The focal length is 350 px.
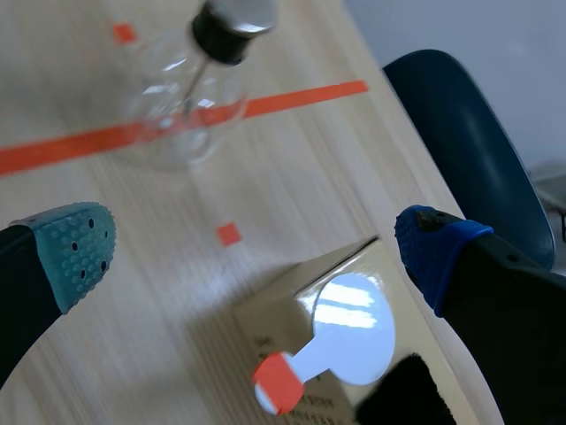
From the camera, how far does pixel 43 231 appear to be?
0.080 m

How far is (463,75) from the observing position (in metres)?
0.557

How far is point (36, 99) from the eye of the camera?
27.1 cm

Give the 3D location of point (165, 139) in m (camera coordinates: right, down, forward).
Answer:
(-0.112, -0.065, 0.316)

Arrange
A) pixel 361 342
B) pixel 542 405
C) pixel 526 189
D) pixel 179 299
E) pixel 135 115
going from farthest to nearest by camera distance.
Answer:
pixel 526 189, pixel 135 115, pixel 179 299, pixel 361 342, pixel 542 405

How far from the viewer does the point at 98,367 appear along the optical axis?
23.2 cm

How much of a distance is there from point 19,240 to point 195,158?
25.8 centimetres

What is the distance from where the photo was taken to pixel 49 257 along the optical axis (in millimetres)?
82

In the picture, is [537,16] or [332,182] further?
[537,16]

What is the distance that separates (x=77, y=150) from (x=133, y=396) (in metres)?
0.191

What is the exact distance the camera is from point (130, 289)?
10.18 inches

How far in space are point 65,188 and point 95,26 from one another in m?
0.168

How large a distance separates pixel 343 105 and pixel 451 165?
0.738 feet

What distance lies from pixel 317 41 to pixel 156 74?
0.256 metres

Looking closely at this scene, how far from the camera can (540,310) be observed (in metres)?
0.063

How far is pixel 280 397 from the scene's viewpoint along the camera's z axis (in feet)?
0.598

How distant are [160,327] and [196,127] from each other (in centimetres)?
18.6

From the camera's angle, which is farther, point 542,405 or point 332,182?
point 332,182

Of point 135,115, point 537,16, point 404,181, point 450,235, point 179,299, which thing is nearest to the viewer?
point 450,235

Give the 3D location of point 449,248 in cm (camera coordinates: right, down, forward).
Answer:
(4.2, 1.0, 8.9)

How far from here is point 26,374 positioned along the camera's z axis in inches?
8.35

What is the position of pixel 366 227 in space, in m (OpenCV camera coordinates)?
(0.093, 0.020, 0.411)

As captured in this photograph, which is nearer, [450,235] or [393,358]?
[450,235]
